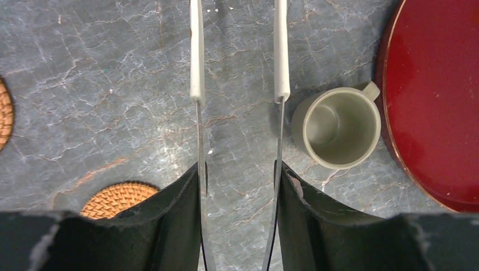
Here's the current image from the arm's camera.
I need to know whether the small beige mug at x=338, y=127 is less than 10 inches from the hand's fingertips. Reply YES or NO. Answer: YES
